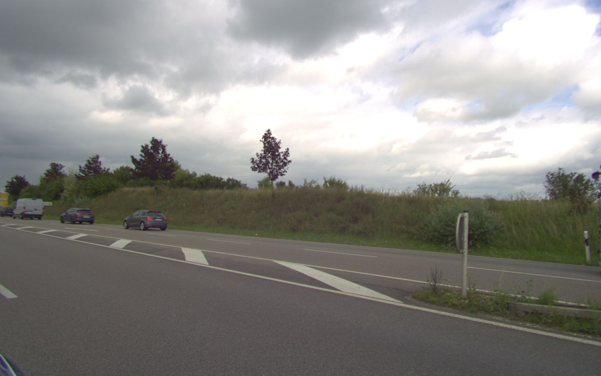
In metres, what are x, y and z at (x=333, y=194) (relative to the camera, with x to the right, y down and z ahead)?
(2.48, 0.44, 26.51)

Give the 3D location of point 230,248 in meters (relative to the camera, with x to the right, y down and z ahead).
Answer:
(-2.53, 2.15, 12.77)

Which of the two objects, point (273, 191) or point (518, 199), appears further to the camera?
point (273, 191)

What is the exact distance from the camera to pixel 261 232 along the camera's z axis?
980 inches

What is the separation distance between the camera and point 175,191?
4159cm

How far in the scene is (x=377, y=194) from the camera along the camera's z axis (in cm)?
2404

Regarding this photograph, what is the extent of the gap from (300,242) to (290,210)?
28.0 feet

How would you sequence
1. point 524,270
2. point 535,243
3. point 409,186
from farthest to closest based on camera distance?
point 409,186, point 535,243, point 524,270

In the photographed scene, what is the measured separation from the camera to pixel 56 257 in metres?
9.92

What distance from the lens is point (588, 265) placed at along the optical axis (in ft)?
36.9

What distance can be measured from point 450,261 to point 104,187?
55694mm

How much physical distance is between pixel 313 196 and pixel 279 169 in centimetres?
439

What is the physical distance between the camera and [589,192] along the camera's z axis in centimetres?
2081

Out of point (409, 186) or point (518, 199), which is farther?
point (409, 186)

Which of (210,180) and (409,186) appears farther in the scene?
(210,180)

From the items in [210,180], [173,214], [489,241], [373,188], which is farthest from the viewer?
[210,180]

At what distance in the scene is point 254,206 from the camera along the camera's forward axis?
2936cm

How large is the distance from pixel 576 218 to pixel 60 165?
269 feet

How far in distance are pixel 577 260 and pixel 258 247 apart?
1114 cm

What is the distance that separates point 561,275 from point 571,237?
8.23 m

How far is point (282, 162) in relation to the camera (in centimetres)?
2968

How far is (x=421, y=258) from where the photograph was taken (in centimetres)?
1157

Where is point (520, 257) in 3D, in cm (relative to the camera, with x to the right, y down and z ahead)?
(798, 245, 1299)
